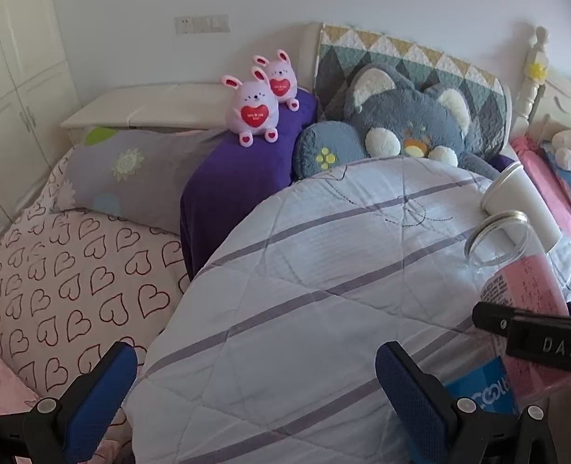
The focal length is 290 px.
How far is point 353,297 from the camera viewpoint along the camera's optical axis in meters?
0.189

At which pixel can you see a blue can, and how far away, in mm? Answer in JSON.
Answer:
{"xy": [486, 393], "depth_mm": 92}

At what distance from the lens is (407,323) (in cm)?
17.8

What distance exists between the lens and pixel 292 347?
0.532ft

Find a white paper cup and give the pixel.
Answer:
[521, 202]

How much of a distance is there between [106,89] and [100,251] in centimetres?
111.0

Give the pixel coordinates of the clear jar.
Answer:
(521, 281)

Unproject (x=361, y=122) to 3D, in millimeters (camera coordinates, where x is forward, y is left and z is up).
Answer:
(741, -215, 304)

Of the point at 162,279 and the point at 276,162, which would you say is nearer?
the point at 276,162

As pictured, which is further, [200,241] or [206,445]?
[200,241]

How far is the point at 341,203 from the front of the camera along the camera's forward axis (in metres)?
0.255

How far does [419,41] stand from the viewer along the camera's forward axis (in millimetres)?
786

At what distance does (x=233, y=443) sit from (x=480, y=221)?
0.992ft

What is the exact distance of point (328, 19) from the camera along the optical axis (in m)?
0.836

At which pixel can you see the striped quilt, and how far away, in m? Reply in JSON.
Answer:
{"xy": [307, 281], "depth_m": 0.196}

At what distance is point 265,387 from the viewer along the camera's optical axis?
14.4 centimetres

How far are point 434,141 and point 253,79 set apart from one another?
49.9 cm

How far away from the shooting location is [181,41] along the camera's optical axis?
1009 millimetres

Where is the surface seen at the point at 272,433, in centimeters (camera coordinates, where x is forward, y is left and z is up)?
(12.6, 0.4, -10.7)

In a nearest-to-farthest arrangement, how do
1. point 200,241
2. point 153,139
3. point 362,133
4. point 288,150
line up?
1. point 200,241
2. point 288,150
3. point 362,133
4. point 153,139

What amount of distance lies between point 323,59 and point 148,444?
3.183ft
